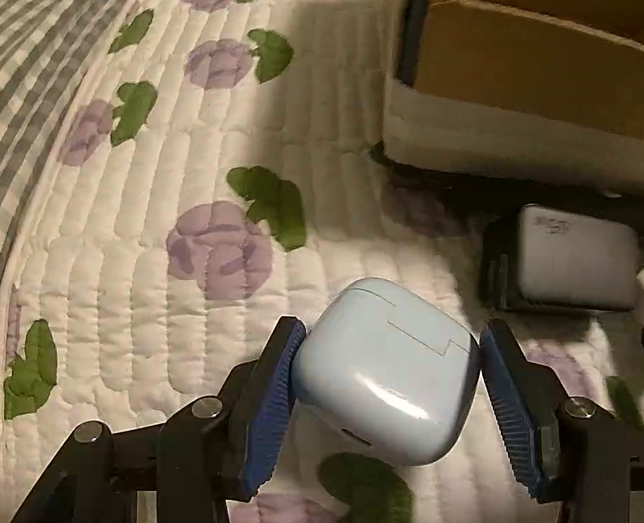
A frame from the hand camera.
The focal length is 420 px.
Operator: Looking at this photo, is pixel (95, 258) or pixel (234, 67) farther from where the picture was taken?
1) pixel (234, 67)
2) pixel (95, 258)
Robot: 1)
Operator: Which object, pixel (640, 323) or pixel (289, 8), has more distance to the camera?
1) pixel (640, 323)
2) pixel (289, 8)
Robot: 2)
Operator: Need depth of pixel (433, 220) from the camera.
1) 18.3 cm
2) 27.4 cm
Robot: 1)
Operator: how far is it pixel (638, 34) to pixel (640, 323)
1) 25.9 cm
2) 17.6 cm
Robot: 1)
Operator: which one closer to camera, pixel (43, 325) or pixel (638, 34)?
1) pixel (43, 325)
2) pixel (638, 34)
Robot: 1)
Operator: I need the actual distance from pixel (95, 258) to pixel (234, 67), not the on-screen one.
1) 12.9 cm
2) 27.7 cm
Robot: 1)
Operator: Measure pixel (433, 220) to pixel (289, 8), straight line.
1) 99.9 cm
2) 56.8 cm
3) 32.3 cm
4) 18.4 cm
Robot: 4)
